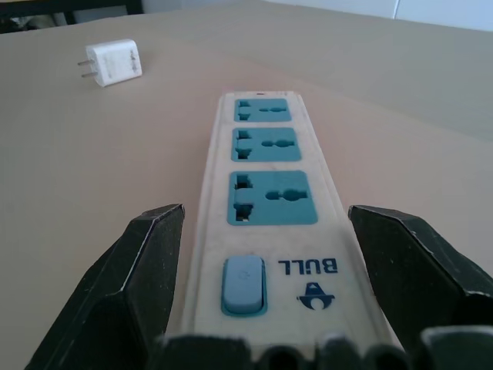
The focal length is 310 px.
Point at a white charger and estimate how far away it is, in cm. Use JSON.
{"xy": [112, 63], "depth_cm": 31.4}
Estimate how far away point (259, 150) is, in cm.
14.1
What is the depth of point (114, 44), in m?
0.31
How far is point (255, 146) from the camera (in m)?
0.14
